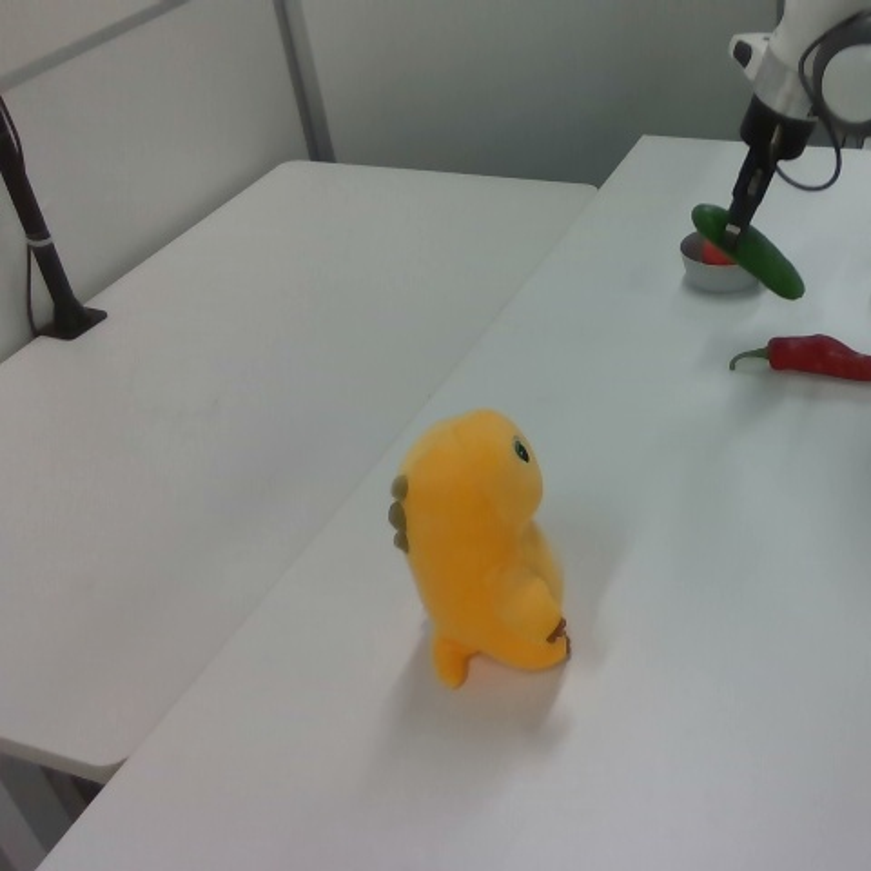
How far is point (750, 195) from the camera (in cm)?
118.7
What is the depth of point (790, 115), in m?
1.153
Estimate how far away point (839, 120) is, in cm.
102.3
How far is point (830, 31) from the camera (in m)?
1.072
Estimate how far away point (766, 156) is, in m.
1.184
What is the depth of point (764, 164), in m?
1.190
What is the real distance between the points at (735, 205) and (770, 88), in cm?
13.1
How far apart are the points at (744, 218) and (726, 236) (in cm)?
4.6
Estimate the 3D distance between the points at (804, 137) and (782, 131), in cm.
2.9
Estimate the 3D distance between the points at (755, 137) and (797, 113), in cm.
5.6
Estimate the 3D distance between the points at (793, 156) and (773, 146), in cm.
3.0
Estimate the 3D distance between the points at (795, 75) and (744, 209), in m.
0.155
